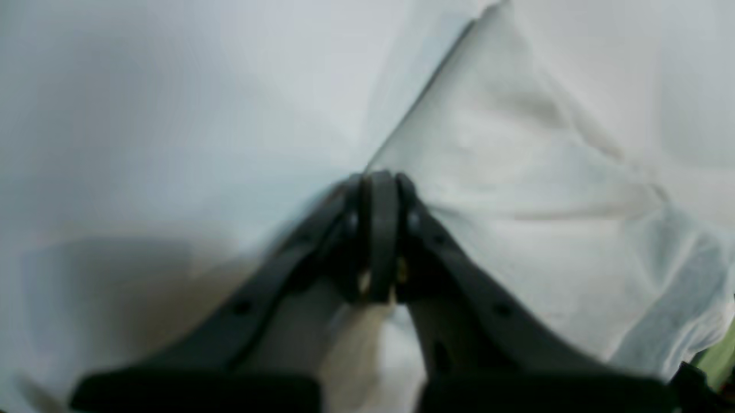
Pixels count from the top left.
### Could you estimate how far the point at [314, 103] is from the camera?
approximately 99 mm

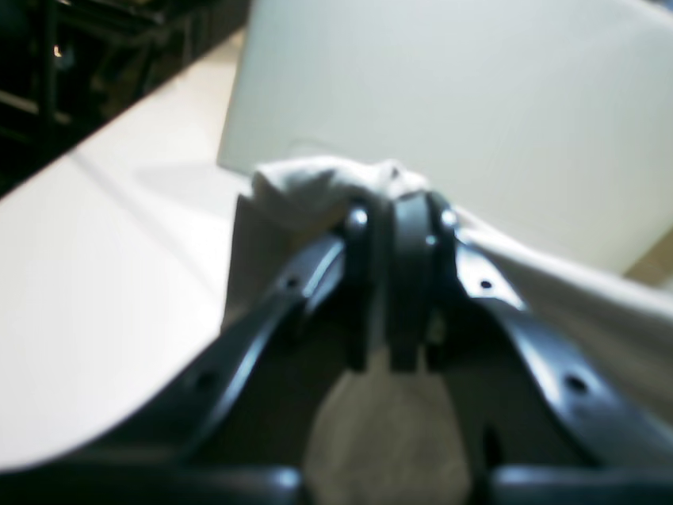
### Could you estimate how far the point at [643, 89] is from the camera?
approximately 542 mm

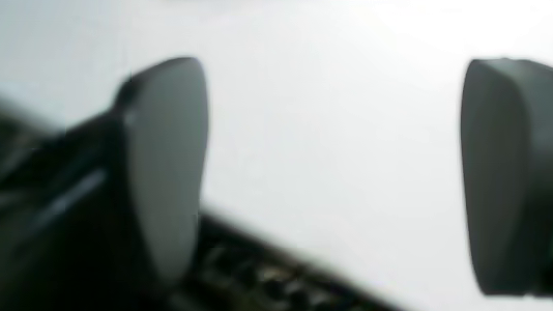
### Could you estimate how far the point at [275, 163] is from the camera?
approximately 193 mm

